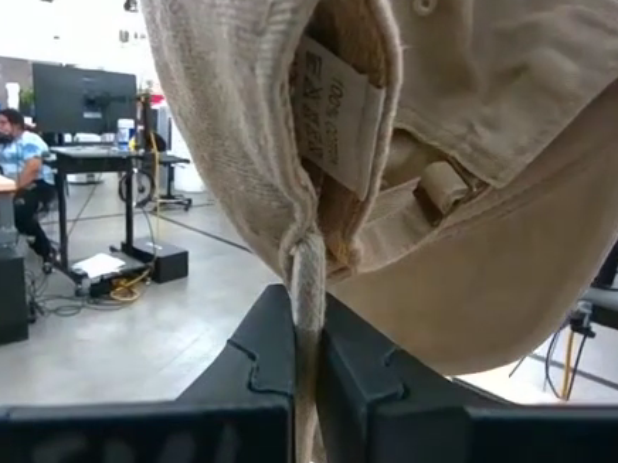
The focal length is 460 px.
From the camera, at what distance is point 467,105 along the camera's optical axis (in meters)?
0.15

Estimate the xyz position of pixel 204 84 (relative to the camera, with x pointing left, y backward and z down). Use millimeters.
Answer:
(22, -93, -31)

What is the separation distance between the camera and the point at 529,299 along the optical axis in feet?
0.55

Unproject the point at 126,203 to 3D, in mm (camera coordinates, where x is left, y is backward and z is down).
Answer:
(1379, -3349, -215)

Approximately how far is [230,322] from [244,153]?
288.5 cm

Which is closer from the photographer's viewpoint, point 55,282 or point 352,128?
point 352,128

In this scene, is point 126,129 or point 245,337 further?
point 126,129

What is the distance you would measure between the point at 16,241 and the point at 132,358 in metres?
0.94

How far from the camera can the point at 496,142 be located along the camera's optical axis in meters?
0.15

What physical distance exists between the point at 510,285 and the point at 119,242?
12.888 feet

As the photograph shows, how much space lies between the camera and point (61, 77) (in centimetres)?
284.7

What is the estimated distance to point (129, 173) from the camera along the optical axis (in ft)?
10.34

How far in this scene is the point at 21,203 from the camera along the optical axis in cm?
338.2

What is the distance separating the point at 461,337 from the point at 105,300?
10.423ft

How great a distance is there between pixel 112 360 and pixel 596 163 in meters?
2.55

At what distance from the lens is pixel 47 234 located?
11.381ft

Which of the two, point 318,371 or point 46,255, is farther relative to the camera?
point 46,255

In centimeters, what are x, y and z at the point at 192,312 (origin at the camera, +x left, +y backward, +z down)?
(77.0, -295.1, 52.9)

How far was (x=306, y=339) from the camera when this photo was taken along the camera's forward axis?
8.6 centimetres

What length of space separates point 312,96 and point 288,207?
0.075ft

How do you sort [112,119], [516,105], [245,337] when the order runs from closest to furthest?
[245,337] → [516,105] → [112,119]

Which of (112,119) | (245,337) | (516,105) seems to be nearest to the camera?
(245,337)

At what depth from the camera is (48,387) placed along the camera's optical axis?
204.5 centimetres
